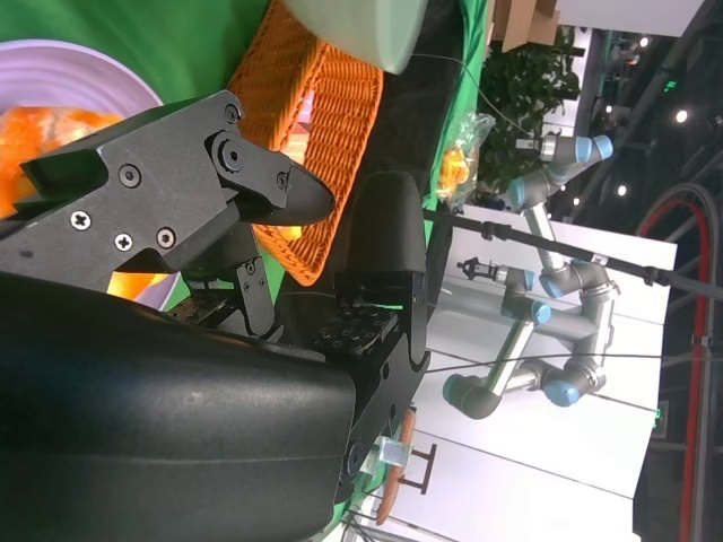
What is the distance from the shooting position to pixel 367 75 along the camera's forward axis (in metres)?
0.528

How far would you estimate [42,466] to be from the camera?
6.0 centimetres

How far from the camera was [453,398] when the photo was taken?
4.889 feet

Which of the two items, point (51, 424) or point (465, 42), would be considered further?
point (465, 42)

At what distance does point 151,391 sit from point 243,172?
7.7cm

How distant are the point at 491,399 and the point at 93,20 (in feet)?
4.620

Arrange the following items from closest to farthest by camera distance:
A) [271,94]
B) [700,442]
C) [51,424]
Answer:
[51,424] → [271,94] → [700,442]

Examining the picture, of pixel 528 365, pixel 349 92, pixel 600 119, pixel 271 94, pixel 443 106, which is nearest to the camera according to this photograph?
pixel 271 94

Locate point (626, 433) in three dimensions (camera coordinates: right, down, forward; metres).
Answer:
(1.064, 0.671, 1.787)

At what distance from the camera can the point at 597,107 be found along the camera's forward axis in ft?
18.054

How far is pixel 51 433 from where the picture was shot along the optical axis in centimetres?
6.0

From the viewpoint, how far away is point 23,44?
201 mm

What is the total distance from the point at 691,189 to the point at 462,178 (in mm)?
4709

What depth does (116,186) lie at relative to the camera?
9.6cm

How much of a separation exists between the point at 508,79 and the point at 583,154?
341.6cm

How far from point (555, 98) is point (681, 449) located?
343.9 cm

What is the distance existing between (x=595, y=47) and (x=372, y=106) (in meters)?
5.916

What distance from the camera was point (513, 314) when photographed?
1506mm

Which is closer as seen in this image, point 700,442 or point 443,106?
point 443,106

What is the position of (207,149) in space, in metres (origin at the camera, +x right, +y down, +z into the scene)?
(-0.044, -0.033, 0.120)

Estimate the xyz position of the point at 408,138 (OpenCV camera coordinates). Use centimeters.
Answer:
(10.1, -32.4, 108.1)

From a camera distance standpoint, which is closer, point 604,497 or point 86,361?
point 86,361

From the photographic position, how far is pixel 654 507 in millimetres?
3785
